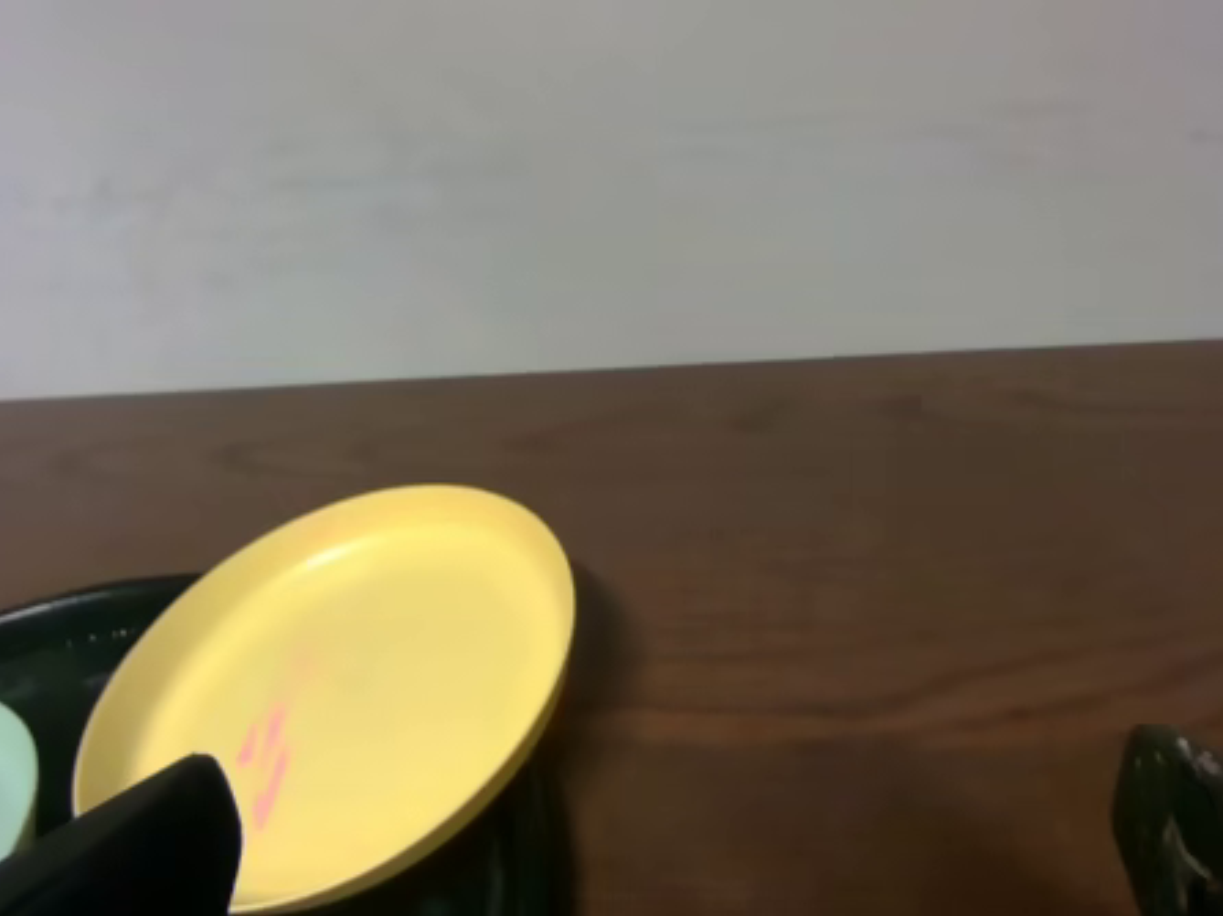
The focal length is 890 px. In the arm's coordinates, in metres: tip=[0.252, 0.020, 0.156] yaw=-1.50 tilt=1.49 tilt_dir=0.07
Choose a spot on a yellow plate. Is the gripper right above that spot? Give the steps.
Yellow plate: pixel (330, 684)
Going straight down, the gripper lands: below the picture
Error right in the picture ≈ -0.136 m
Error up in the picture ≈ 0.196 m
Picture right, in the arm's axes = (cos(yaw), sin(yaw)) = (cos(-1.50), sin(-1.50)) = (0.071, -0.997)
Picture up, in the arm's axes = (-sin(yaw), cos(yaw)) = (0.997, 0.071)
Move = error right × picture right + error up × picture up = -0.136 × (0.071, -0.997) + 0.196 × (0.997, 0.071) = (0.186, 0.150) m
Target = tip + move = (0.252, 0.020) + (0.186, 0.150) = (0.438, 0.170) m
Distance to move = √(0.186² + 0.150²) = 0.239 m
Lined up (within 0.02 m)? 0.239 ≥ 0.02, so no
